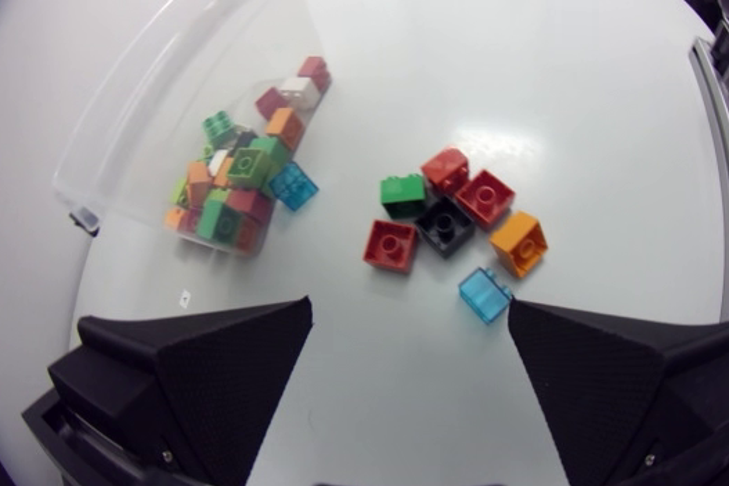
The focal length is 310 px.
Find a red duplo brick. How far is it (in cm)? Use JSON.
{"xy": [389, 251], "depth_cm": 22.0}
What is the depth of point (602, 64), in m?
0.272
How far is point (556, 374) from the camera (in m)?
0.071
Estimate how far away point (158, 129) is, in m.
0.143
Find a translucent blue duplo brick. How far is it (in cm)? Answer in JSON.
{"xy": [484, 295], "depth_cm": 19.0}
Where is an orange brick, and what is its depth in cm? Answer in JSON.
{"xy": [519, 243], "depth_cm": 19.9}
